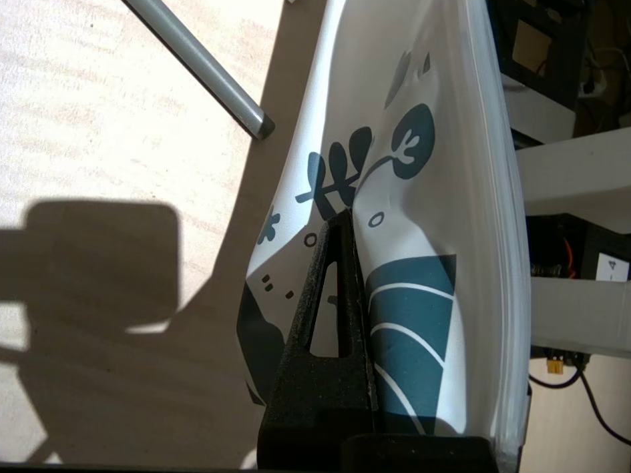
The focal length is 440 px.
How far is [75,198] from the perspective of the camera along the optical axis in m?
0.15

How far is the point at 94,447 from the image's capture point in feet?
0.51

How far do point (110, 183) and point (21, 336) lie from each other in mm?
60

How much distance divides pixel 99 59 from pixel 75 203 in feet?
0.17

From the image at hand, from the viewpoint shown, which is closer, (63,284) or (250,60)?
(63,284)

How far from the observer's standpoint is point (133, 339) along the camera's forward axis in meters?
0.16

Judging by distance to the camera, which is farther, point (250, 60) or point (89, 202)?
point (250, 60)

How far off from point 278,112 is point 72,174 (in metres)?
0.09

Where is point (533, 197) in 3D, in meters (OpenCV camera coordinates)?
(0.164, -0.030, 0.326)

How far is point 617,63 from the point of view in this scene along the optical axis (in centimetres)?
144.7

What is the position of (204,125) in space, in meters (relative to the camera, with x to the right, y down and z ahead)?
(-0.044, -0.044, 0.175)

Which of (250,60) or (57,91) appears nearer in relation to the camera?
(57,91)

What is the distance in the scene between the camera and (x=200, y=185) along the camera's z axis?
0.569 ft

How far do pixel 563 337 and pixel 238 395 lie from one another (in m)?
0.21

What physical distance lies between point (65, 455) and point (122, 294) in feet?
0.19

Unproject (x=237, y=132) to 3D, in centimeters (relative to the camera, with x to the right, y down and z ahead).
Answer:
(-3.3, -4.3, 18.1)

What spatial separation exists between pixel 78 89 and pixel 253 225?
3.18 inches

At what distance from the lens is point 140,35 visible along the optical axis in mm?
164

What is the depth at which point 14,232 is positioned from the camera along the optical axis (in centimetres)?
14.5

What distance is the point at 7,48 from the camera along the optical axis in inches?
5.77

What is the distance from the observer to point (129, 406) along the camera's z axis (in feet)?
0.53
